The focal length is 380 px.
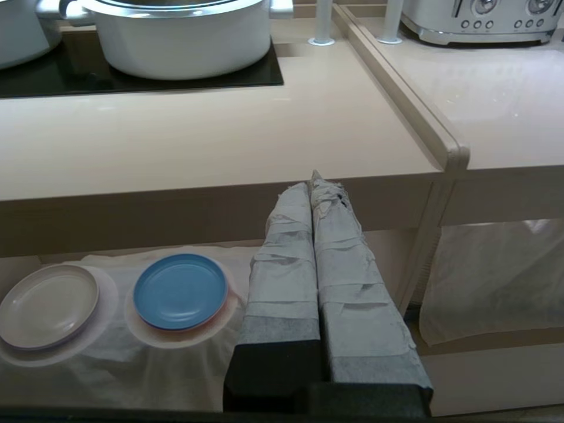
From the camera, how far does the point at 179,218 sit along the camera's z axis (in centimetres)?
44.1

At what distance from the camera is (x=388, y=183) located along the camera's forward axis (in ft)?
1.446

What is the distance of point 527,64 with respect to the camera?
702mm

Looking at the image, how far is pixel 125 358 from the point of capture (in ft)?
2.303

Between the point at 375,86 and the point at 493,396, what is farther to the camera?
the point at 493,396

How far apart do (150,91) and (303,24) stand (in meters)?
0.446

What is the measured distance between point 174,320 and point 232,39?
52.5 centimetres

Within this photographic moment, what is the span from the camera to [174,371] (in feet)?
2.335

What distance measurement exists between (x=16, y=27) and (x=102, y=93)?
0.214 meters

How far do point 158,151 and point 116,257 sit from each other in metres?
0.524

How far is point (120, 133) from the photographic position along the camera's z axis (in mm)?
505

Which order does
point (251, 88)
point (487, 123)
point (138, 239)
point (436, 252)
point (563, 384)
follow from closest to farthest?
1. point (138, 239)
2. point (487, 123)
3. point (251, 88)
4. point (436, 252)
5. point (563, 384)

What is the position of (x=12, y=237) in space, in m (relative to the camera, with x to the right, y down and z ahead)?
(-0.316, 0.031, 0.435)

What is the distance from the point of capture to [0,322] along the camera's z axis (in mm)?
720

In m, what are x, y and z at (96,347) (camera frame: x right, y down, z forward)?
(-0.354, 0.259, 0.706)

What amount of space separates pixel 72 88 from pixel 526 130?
69.2cm

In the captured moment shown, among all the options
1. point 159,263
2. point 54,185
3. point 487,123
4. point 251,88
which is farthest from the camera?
point 159,263

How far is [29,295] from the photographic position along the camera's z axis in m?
0.768

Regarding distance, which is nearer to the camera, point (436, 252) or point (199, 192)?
point (199, 192)

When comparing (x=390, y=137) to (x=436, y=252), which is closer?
(x=390, y=137)

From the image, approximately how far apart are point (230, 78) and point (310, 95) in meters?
0.148

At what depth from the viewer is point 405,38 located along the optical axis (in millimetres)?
813

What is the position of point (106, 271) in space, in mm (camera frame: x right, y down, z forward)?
(-398, 136, 846)
